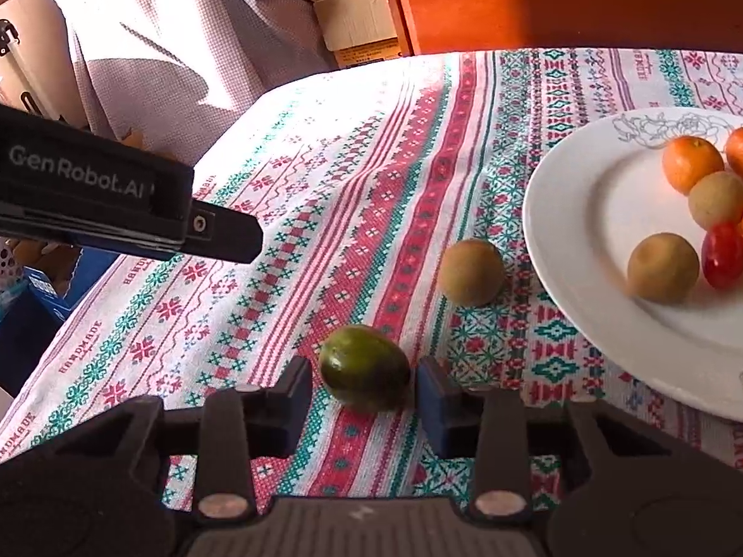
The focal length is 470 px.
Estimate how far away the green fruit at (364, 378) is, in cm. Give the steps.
Real span: about 3.1 cm
Opposite edges: (364, 325), (364, 412)
Apparent span = 412 - 325 = 87 px
Distance from the camera = focal length * real span / apparent span = 470 * 3.1 / 87 = 16.7 cm
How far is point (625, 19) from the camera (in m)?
0.296
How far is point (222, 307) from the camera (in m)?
0.229
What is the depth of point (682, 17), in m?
0.271
